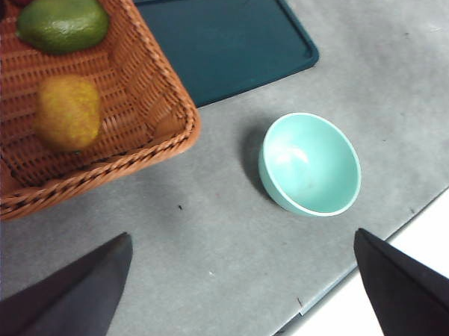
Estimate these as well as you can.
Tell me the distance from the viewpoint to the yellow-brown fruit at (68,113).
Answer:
About 28.5 centimeters
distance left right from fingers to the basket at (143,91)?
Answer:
Left: 10.6 centimeters
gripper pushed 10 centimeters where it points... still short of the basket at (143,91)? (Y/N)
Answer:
Y
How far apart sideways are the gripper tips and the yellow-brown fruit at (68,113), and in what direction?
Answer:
Left: 14.8 centimeters
